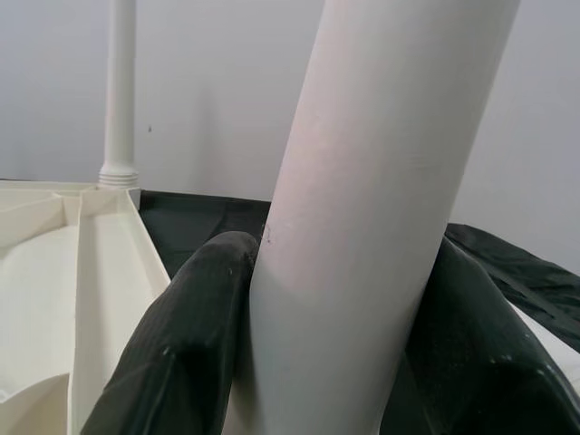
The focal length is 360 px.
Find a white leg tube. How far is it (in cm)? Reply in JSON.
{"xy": [401, 72], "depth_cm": 6.0}
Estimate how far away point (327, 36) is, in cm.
6.6
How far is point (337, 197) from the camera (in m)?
0.06
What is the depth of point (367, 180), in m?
0.06
